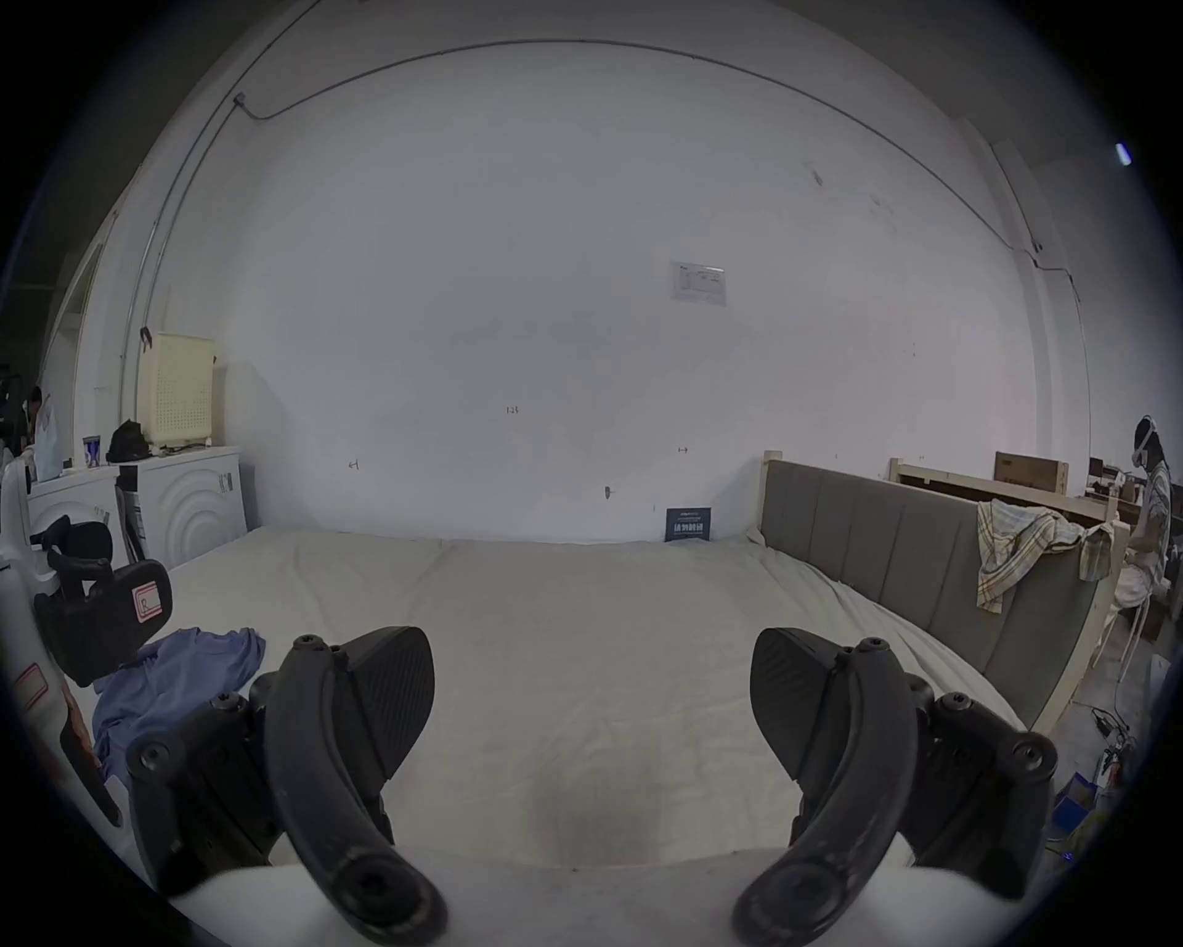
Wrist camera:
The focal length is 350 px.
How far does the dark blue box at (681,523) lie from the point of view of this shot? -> 127.7 cm.
